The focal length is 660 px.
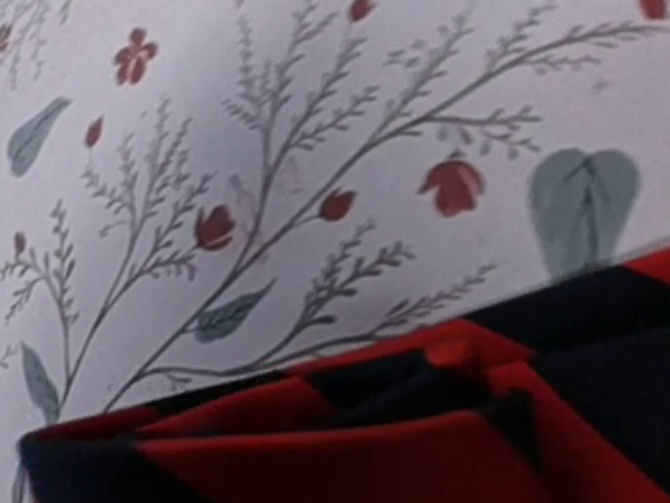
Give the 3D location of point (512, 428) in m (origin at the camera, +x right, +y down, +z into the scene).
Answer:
(0.022, 0.022, 0.079)

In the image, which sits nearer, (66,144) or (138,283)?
(138,283)

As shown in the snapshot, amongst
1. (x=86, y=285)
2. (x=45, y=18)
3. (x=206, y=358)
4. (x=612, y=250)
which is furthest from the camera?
(x=45, y=18)

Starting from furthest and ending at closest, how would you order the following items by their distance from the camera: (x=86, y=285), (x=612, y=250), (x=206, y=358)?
1. (x=86, y=285)
2. (x=206, y=358)
3. (x=612, y=250)

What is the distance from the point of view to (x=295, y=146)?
0.458 feet

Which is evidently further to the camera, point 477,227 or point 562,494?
point 477,227

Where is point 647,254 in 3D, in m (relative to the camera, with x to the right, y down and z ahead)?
(0.050, 0.000, 0.097)

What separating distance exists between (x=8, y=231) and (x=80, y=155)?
38mm

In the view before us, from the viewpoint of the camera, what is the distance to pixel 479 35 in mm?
123

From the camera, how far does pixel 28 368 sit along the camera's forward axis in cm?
17.3

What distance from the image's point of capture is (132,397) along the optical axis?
15.2cm

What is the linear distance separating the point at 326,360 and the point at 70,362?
0.278 feet

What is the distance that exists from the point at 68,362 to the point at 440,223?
10.6cm

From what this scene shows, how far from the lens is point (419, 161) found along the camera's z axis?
0.125 metres

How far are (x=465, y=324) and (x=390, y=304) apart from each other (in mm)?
18

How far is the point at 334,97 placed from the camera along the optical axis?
13.7 cm

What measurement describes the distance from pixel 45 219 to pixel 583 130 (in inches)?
5.71

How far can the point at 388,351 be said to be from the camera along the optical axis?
110 mm

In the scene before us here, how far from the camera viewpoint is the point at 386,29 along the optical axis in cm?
13.3

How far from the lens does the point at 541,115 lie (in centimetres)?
11.5

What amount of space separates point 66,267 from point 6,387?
0.145 ft

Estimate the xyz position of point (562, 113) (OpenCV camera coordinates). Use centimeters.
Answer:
(4.1, -2.5, 11.3)

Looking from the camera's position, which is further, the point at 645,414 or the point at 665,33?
the point at 665,33
